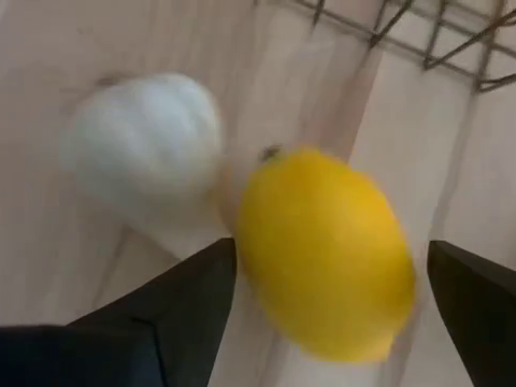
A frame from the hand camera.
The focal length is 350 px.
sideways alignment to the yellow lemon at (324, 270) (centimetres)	left by 0.5
